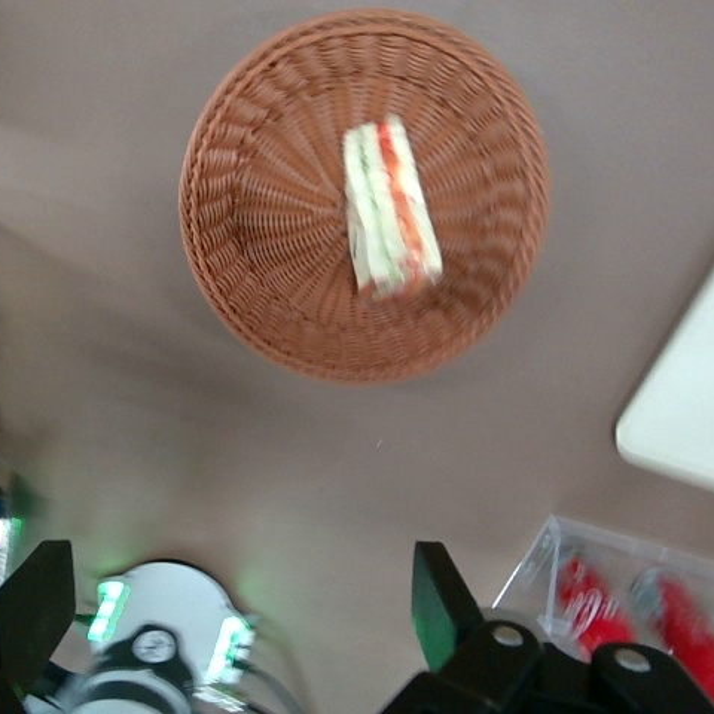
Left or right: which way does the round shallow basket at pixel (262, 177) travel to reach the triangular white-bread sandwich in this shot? Right
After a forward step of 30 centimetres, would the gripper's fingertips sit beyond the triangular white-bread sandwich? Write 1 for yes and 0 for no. 1
